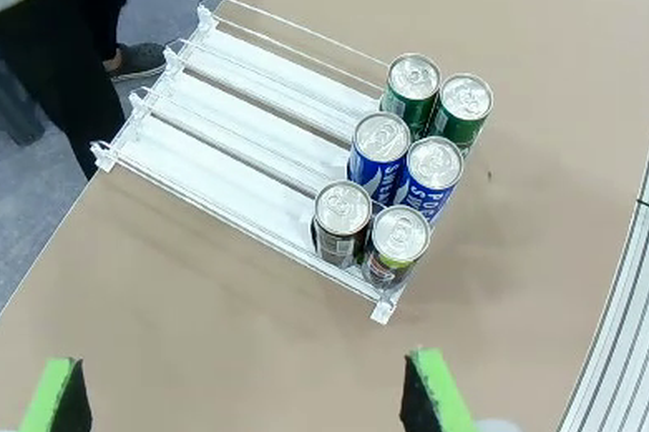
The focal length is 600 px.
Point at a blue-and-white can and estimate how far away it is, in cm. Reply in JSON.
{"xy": [382, 133], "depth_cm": 52.6}
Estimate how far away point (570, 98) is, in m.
0.68
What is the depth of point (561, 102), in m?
0.68
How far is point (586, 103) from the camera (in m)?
0.67
